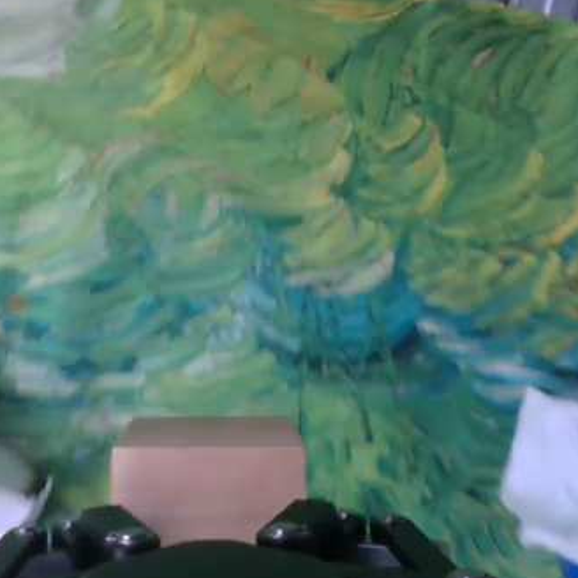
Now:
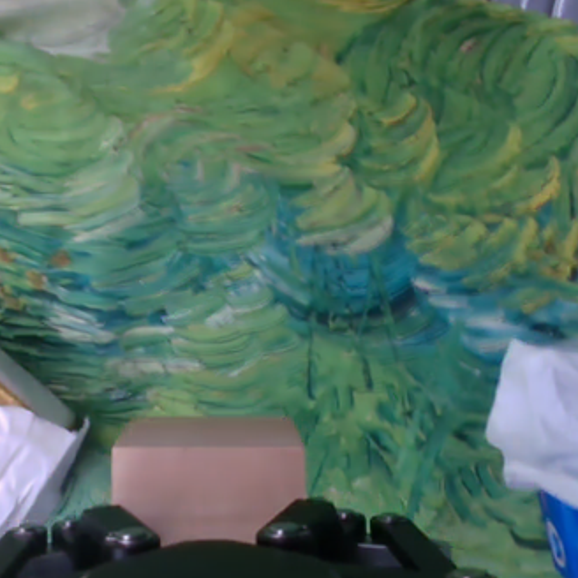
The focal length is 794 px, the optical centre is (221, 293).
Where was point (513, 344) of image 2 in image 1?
[531, 394]
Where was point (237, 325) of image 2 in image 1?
[217, 373]
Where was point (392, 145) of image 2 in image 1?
[393, 173]
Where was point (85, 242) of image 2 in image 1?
[43, 285]
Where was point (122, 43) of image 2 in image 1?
[80, 61]
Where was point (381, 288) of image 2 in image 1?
[381, 331]
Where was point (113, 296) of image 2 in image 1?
[76, 345]
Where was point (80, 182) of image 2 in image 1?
[35, 218]
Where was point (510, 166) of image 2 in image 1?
[529, 195]
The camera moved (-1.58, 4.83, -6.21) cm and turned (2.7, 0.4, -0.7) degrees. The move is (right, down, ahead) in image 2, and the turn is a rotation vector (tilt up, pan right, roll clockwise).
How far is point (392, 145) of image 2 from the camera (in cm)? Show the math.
Match in image 1: (393, 173)
Lens distortion: small
Without the rotation = (393, 173) rotated by (-2.7, -0.4, 0.7) degrees = (387, 213)
Shift in y = 213 − 145 = 68 px
Pixels from centre = 213 − 293 = -80 px
Depth = (focal length × move down − pixels from centre × move ahead) ÷ shift = (794 × 4.83 − (-80) × (-6.21)) ÷ 68 = (3835.02 − 496.8) ÷ 68 = 3338.22 ÷ 68 = 49.1 cm
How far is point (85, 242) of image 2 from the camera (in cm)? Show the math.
Match in image 1: (43, 285)
Lens distortion: small
Without the rotation = (43, 285) rotated by (-2.7, -0.4, 0.7) degrees = (37, 320)
Shift in y = 320 − 242 = 78 px
Pixels from centre = 320 − 293 = 27 px
Depth = (focal length × move down − pixels from centre × move ahead) ÷ shift = (794 × 4.83 − 27 × (-6.21)) ÷ 78 = (3835.02 − (-167.67)) ÷ 78 = 4002.69 ÷ 78 = 51.3 cm
